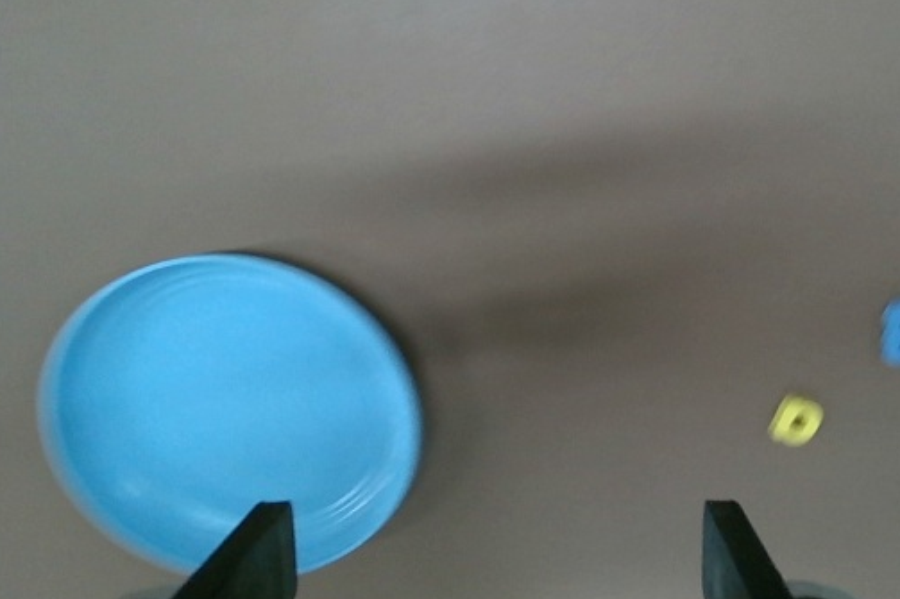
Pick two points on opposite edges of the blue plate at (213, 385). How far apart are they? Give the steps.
True size ≈ 20.1 cm
Edges: (40, 412), (419, 412)
Size in the image = 419 − 40 = 379 px
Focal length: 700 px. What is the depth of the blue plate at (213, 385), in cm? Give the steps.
Depth = focal length × true size / size in the image = 700 × 20.1 / 379 = 37.1 cm
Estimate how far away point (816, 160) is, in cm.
38.0
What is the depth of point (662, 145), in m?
0.37
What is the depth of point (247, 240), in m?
0.38
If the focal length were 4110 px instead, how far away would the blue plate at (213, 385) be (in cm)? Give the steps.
Depth = focal length × true size / size in the image = 4110 × 20.1 / 379 = 218.0 cm
